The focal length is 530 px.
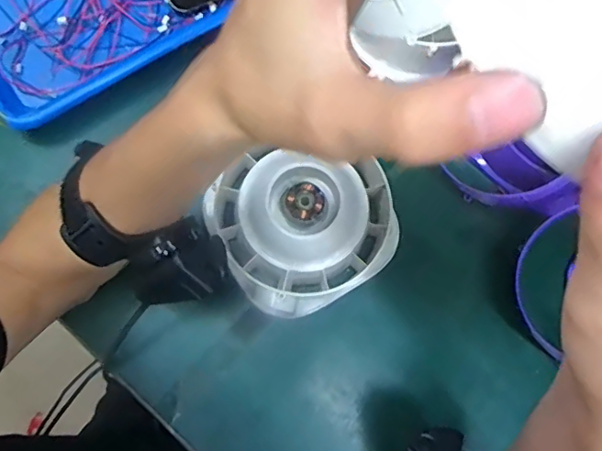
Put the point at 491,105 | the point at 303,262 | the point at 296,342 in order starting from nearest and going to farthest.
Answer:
the point at 491,105, the point at 303,262, the point at 296,342

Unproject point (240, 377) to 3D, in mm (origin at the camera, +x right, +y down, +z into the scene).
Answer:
(-47, 118, 415)

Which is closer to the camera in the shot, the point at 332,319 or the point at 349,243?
the point at 349,243

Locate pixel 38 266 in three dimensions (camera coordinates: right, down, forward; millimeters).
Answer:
(-159, 25, 324)

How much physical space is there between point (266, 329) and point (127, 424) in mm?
184

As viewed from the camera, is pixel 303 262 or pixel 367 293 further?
pixel 367 293

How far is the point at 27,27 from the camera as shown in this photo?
0.436 m

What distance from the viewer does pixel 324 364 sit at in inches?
16.40

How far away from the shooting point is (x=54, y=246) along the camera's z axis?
1.053 ft

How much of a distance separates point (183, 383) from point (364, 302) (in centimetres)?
15.6

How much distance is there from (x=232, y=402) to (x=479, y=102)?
34.9 centimetres

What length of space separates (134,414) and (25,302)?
217 mm

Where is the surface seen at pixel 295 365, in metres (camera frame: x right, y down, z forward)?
(-0.004, 0.110, 0.419)

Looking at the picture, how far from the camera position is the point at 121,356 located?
16.16 inches

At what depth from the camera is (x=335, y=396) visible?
0.412 m

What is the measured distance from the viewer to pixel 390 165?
44.0 centimetres

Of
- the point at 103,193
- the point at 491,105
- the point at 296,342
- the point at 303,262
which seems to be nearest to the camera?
the point at 491,105

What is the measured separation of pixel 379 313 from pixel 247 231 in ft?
0.431

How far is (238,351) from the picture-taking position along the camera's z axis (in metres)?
0.420

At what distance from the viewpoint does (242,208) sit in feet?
1.263

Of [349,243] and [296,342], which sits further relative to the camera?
[296,342]

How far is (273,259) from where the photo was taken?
38.0 centimetres
